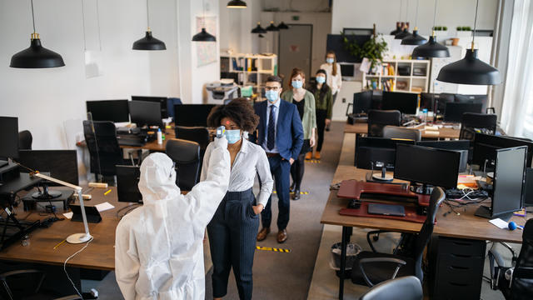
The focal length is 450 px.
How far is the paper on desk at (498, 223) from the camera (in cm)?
378.3
